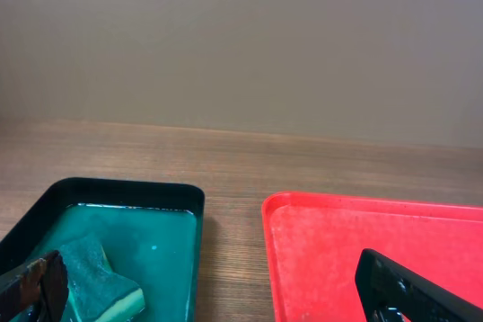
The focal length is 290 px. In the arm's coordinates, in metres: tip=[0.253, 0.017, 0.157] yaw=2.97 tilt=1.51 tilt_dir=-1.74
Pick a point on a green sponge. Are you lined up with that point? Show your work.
Green sponge: at (105, 295)
Where the gripper would land, going straight down: below the image
Error right in the image ≈ -0.077 m
Error up in the image ≈ 0.082 m
Image right, in the arm's axes = (cos(yaw), sin(yaw)) = (cos(2.97), sin(2.97)) = (-0.985, 0.171)
Image up, in the arm's axes = (-sin(yaw), cos(yaw)) = (-0.171, -0.985)
Move = error right × image right + error up × image up = -0.077 × (-0.985, 0.171) + 0.082 × (-0.171, -0.985) = (0.062, -0.094) m
Goal = tip + move = (0.253, 0.017) + (0.062, -0.094) = (0.315, -0.077) m
Length of the move = √(0.062² + (-0.094)²) = 0.113 m
Lined up (within 0.02 m)? 0.113 ≥ 0.02, so no
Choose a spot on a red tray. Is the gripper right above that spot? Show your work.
Red tray: at (438, 238)
Where the gripper would land, going straight down: below the image
Error right in the image ≈ 0.286 m
Error up in the image ≈ 0.198 m
Image right, in the arm's axes = (cos(yaw), sin(yaw)) = (cos(2.97), sin(2.97)) = (-0.985, 0.171)
Image up, in the arm's axes = (-sin(yaw), cos(yaw)) = (-0.171, -0.985)
Move = error right × image right + error up × image up = 0.286 × (-0.985, 0.171) + 0.198 × (-0.171, -0.985) = (-0.316, -0.146) m
Goal = tip + move = (0.253, 0.017) + (-0.316, -0.146) = (-0.063, -0.129) m
Length of the move = √((-0.316)² + (-0.146)²) = 0.348 m
Lined up (within 0.02 m)? 0.348 ≥ 0.02, so no
